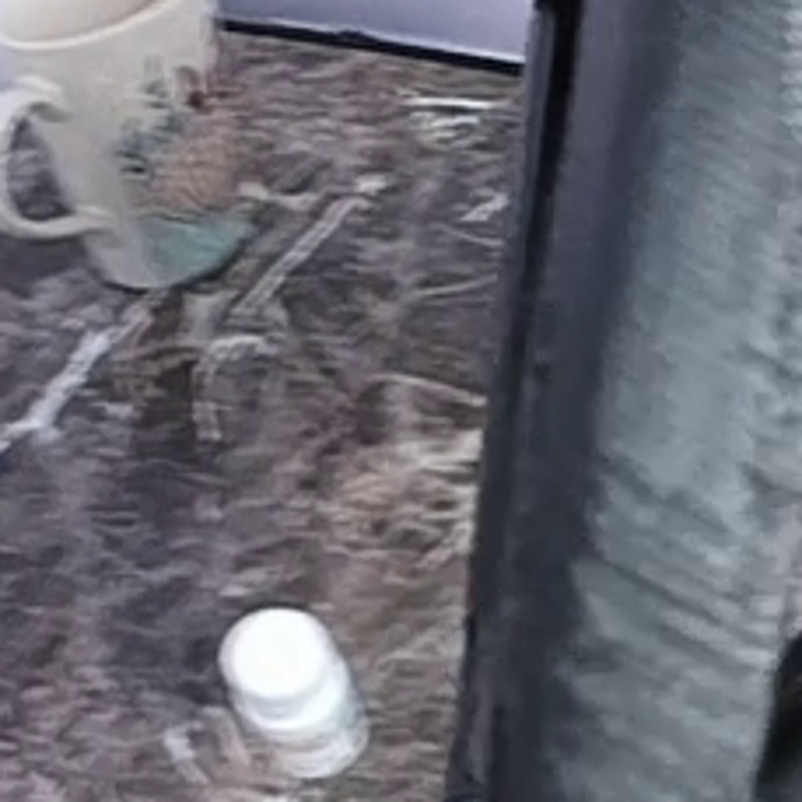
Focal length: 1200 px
Would a person facing the camera need to reach to their right to get the mug? Yes
Cutting the print down the middle and keeping only the left piece, would you still have most of the mug? Yes
